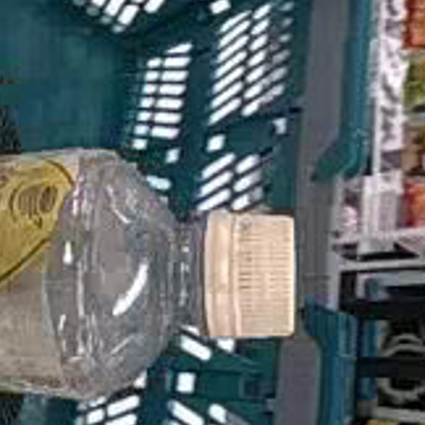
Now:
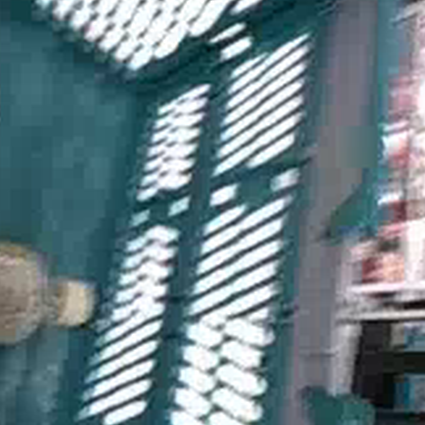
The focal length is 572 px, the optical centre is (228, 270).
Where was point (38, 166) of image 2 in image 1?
[35, 119]
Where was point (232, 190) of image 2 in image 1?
[222, 139]
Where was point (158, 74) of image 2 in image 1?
[145, 29]
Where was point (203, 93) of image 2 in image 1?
[191, 47]
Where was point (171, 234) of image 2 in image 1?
[165, 182]
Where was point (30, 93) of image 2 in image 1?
[24, 47]
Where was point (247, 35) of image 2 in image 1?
out of view
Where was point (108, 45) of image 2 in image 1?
out of view
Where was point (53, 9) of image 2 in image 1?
out of view
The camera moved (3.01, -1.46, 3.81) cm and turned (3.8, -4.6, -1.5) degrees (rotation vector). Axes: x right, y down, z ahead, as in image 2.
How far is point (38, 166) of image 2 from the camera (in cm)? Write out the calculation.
Match in image 1: (35, 119)
Lens distortion: small
With the camera's turn undone = (35, 119) rotated by (-3.8, 4.6, 1.5) degrees = (91, 158)
Parallax in x = 91 - 38 = 53 px
Pixels from centre = 91 - 228 = -137 px
Depth = (focal length * move right - pixels from centre * move ahead) / parallax = (572 * 3.01 - (-137) * 3.81) / 53 = (1721.72 - (-521.97)) / 53 = 2243.69 / 53 = 42.3 cm
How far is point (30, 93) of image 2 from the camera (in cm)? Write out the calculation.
Match in image 1: (24, 47)
Lens distortion: small
With the camera's turn undone = (24, 47) rotated by (-3.8, 4.6, 1.5) degrees = (84, 90)
Parallax in x = 84 - 30 = 54 px
Pixels from centre = 84 - 228 = -144 px
Depth = (focal length * move right - pixels from centre * move ahead) / parallax = (572 * 3.01 - (-144) * 3.81) / 54 = (1721.72 - (-548.64)) / 54 = 2270.36 / 54 = 42.0 cm
